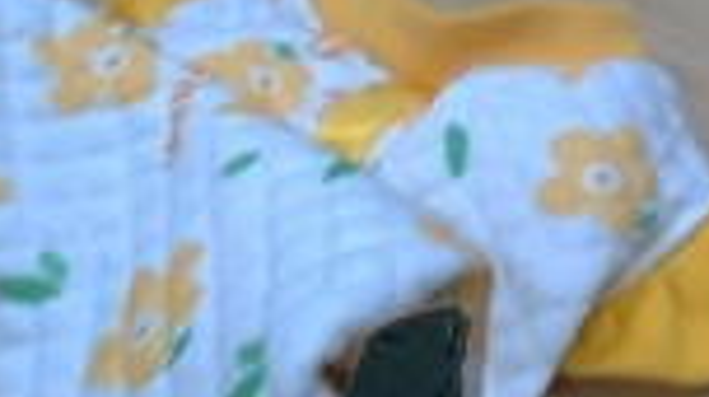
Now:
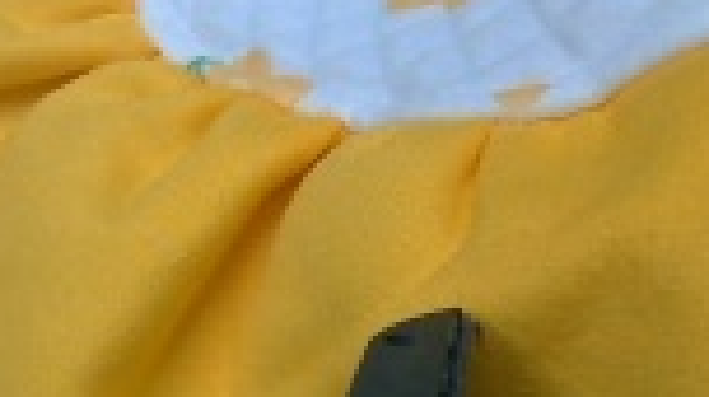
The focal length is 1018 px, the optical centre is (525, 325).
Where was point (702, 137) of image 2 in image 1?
out of view
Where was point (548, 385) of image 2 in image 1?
out of view
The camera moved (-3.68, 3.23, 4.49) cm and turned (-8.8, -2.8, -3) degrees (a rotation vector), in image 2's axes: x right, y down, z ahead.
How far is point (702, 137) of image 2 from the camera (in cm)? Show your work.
Match in image 1: out of view, so can't triangulate
Depth: about 9.1 cm
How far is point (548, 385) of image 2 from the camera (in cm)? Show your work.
Match in image 1: out of view, so can't triangulate
Depth: about 9.0 cm
